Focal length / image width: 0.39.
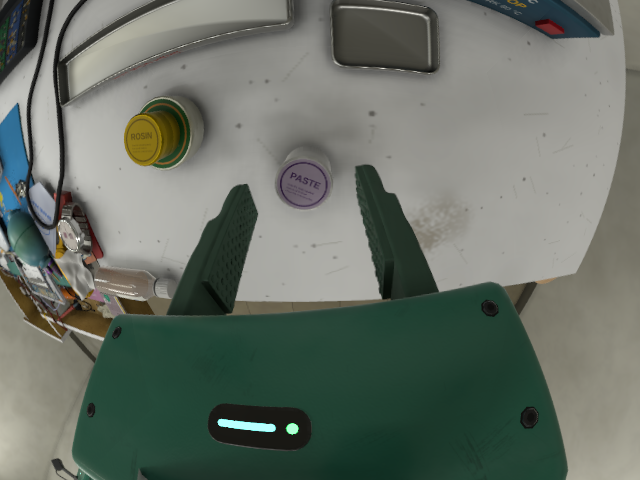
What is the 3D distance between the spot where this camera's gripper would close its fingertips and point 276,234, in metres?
0.068

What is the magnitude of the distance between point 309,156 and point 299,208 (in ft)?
0.105

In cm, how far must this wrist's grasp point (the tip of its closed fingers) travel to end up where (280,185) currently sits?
1.4

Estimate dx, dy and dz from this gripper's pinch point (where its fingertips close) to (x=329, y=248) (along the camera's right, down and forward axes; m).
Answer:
(0.017, 0.040, 0.063)

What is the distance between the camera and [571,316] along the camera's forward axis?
827 millimetres

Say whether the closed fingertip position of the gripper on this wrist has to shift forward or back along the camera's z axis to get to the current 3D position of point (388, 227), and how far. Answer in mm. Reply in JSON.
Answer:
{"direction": "back", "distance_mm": 58}

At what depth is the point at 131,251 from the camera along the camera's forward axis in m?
0.210

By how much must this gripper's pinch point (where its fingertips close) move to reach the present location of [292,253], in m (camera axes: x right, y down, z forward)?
(-0.014, 0.044, 0.066)

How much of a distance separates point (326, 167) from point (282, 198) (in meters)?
0.032

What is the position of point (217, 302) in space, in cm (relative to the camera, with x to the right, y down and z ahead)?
(-4.0, 2.4, 8.8)

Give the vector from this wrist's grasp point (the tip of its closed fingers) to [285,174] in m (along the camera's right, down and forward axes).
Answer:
(-0.010, -0.004, -0.006)

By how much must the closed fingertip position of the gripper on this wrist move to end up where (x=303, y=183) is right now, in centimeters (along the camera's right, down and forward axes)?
(0.0, 0.1, -0.4)

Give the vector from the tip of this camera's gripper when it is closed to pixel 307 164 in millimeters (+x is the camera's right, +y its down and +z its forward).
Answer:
(3, -9, -10)

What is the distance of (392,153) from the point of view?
163 millimetres

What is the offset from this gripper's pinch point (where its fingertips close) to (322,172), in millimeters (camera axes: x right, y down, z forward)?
(11, -5, -7)

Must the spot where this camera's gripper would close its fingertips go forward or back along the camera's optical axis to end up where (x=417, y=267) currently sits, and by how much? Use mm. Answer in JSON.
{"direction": "back", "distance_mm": 73}

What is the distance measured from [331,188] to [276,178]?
1.27 inches

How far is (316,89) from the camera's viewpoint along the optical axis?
140mm

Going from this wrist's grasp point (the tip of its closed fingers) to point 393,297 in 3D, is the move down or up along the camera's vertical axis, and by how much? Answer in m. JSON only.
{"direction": "down", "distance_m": 0.053}

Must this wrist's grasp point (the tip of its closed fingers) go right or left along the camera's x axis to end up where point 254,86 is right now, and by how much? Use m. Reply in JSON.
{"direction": "left", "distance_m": 0.034}
